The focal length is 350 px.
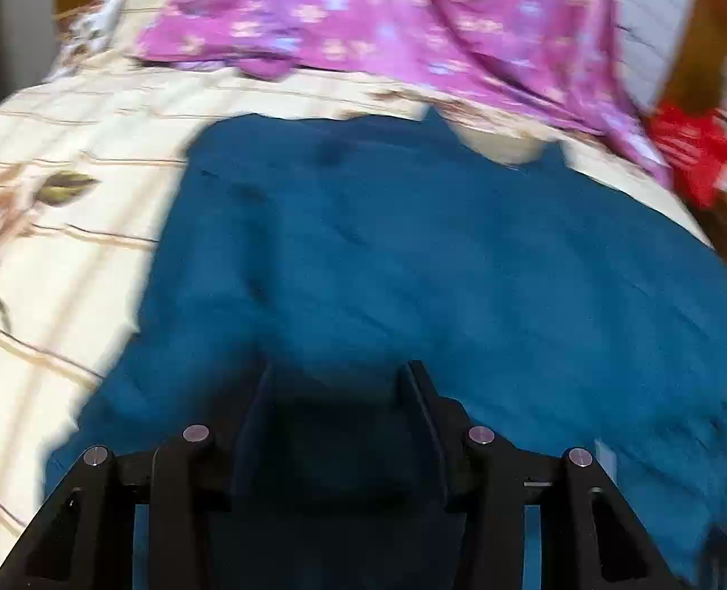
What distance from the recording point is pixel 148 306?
0.127m

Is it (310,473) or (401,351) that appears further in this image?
(401,351)

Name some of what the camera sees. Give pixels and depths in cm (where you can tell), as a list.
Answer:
- floral bed (1, 200)
- teal puffer jacket (396, 257): 16.2 cm

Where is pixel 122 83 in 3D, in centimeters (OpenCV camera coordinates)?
(-36.1, -32.4, 36.0)

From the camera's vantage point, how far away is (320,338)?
0.136m

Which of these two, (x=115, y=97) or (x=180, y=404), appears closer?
(x=180, y=404)

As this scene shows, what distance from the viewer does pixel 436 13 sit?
58.2cm

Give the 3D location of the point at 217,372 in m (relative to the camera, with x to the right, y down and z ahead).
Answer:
(-0.053, 0.029, 0.118)

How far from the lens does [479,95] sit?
0.641 meters

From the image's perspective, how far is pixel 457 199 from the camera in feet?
0.655

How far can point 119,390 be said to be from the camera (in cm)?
10.7

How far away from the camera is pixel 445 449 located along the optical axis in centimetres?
7.7

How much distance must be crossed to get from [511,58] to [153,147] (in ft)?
2.604

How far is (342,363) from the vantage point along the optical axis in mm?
133

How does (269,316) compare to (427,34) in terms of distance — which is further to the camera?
(427,34)

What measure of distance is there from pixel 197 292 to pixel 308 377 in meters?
0.057

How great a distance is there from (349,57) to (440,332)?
0.539 m

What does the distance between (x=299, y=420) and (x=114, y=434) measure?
73mm
